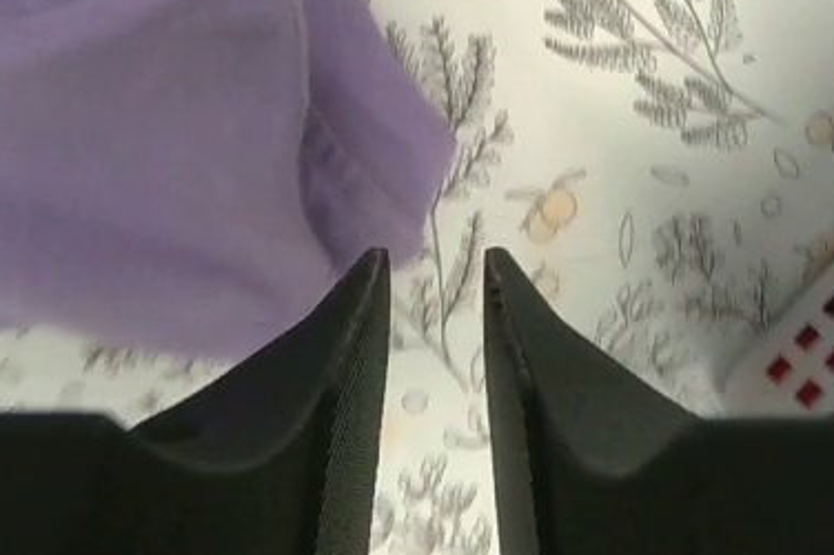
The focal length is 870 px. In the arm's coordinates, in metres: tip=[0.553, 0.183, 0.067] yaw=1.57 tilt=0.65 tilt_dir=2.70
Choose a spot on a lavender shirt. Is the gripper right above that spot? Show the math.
Lavender shirt: pixel (65, 72)
Where the gripper would land: (383, 200)
Error right in the image: about -0.058 m
Error up in the image: about 0.030 m
Image right, in the arm's axes = (cos(yaw), sin(yaw)) = (cos(1.57), sin(1.57)) = (0.001, 1.000)
Image up, in the arm's axes = (-sin(yaw), cos(yaw)) = (-1.000, 0.001)
Move = error right * image right + error up * image up = -0.058 * (0.001, 1.000) + 0.030 * (-1.000, 0.001) = (-0.030, -0.058) m
Target = tip + move = (0.553, 0.183) + (-0.030, -0.058) = (0.523, 0.125) m
Length of the move = sqrt((-0.030)^2 + (-0.058)^2) = 0.065 m
Lined up (within 0.02 m)? 0.065 >= 0.02, so no
